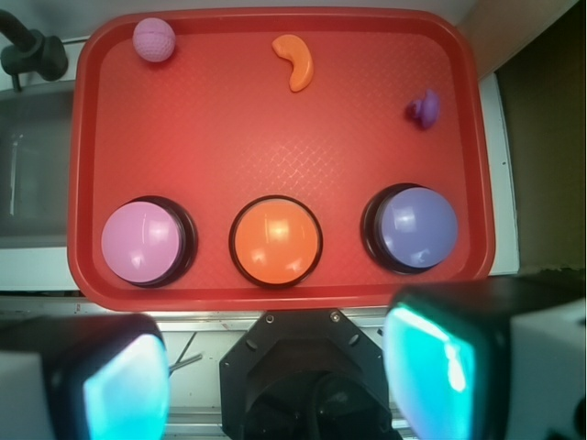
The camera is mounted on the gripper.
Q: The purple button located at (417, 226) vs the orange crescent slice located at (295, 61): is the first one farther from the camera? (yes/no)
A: No
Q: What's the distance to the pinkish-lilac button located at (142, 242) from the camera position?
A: 25.5 centimetres, roughly.
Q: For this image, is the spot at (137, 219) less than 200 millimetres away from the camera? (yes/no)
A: No
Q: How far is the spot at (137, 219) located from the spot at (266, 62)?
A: Straight line: 20.5 centimetres.
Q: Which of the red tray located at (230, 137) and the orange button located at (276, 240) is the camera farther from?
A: The red tray sits farther back.
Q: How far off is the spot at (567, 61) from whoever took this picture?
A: It's roughly 23.2 centimetres from the lens.
